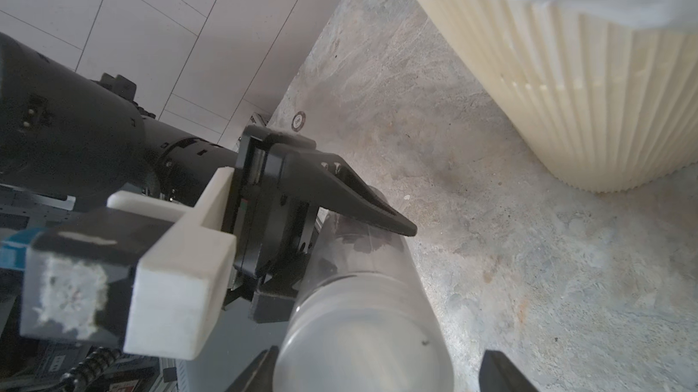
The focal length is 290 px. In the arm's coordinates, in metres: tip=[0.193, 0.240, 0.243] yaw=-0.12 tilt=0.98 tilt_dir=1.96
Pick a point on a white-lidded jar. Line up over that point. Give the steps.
White-lidded jar: pixel (362, 280)
Going straight down, the gripper lands at: (528, 330)
Offset right in the image ≈ -0.004 m
Offset up in the image ≈ 0.025 m
Image right, in the arm's axes = (cos(yaw), sin(yaw)) = (cos(-0.12), sin(-0.12)) = (0.993, -0.120)
Image up, in the arm's axes = (-sin(yaw), cos(yaw)) = (0.120, 0.993)
Move = offset right × image right + offset up × image up = -0.004 × (0.993, -0.120) + 0.025 × (0.120, 0.993) = (-0.001, 0.025) m
Goal = tip + move = (0.193, 0.240) + (-0.001, 0.025) = (0.192, 0.265) m
Length of the move = √((-0.001)² + 0.025²) = 0.025 m
Lined up to begin with (within 0.02 m)? 0.025 ≥ 0.02, so no
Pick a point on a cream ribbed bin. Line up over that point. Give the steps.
Cream ribbed bin: pixel (623, 103)
Going straight down, the gripper lands at: (528, 330)
Offset right in the image ≈ 0.084 m
Offset up in the image ≈ 0.090 m
Image right, in the arm's axes = (cos(yaw), sin(yaw)) = (cos(-0.12), sin(-0.12)) = (0.993, -0.120)
Image up, in the arm's axes = (-sin(yaw), cos(yaw)) = (0.120, 0.993)
Move = offset right × image right + offset up × image up = 0.084 × (0.993, -0.120) + 0.090 × (0.120, 0.993) = (0.094, 0.079) m
Goal = tip + move = (0.193, 0.240) + (0.094, 0.079) = (0.287, 0.319) m
Length of the move = √(0.094² + 0.079²) = 0.123 m
Lined up to begin with (within 0.02 m)? 0.123 ≥ 0.02, so no
